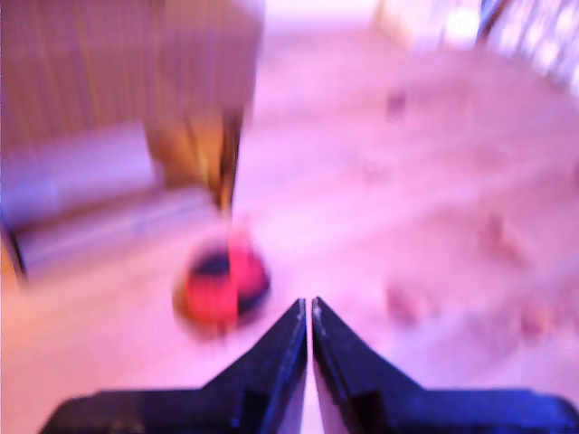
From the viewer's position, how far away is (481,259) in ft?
1.148

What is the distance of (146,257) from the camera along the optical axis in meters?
0.286

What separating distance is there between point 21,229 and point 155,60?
14.8 centimetres

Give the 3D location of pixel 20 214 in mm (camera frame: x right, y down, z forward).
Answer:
(-170, -4, 257)

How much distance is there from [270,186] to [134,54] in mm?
185

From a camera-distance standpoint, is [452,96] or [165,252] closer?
[165,252]

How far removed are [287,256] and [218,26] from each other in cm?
17.0

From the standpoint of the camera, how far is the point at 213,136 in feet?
0.954

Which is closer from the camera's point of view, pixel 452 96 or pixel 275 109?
pixel 275 109

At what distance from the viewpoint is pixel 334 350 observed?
0.092m

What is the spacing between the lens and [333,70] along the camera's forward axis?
503 mm

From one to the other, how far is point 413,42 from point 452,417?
2.092ft

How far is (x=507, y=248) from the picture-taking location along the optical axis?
0.365 m

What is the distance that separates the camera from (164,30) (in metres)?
0.183

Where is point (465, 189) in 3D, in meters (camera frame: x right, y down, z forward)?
(0.172, -0.031, 0.407)

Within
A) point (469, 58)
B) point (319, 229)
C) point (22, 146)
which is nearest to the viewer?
point (22, 146)

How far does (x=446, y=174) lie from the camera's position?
16.38 inches
